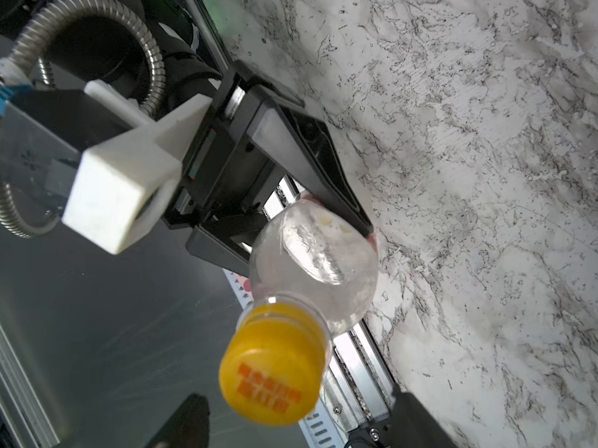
What is the Euclidean distance from the gripper fingertips to the orange-yellow cap at (272, 365)?
~23 millimetres
